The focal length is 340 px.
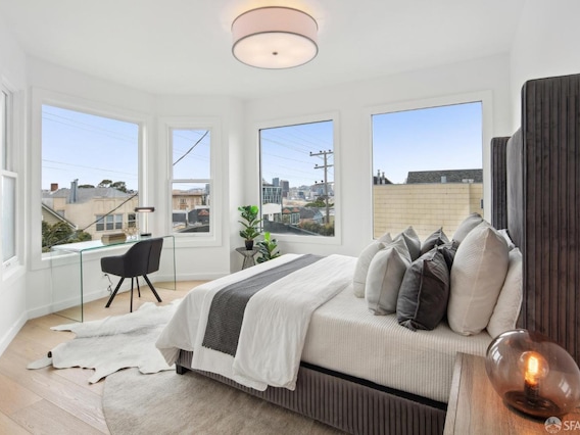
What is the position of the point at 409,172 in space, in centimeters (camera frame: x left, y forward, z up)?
(-143, 406, 54)

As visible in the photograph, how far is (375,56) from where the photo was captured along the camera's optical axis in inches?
140

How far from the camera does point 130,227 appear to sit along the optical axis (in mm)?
4527

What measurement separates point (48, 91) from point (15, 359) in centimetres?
269

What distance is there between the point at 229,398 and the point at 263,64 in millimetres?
2612

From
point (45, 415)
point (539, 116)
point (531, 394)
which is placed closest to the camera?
point (531, 394)

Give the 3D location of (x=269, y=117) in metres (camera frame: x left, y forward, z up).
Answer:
(0.30, 4.90, 1.44)

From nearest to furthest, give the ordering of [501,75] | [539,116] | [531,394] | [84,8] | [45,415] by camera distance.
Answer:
[531,394] → [539,116] → [45,415] → [84,8] → [501,75]

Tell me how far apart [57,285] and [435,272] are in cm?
386

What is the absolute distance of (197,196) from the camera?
489 cm

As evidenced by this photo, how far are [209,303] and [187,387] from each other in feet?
1.89

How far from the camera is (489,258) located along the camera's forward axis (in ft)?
5.07

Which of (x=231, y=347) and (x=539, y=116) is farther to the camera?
(x=231, y=347)

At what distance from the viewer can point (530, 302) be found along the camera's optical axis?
130cm

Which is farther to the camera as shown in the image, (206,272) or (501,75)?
(206,272)

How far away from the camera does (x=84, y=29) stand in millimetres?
2925

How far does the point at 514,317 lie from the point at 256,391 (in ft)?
4.55

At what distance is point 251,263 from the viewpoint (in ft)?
16.2

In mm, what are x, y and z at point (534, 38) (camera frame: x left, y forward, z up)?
(-1645, 2303, 1206)

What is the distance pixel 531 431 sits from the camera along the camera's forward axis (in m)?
0.95

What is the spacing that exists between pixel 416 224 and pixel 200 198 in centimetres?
293

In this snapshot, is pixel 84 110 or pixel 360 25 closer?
pixel 360 25

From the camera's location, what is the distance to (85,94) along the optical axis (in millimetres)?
3946
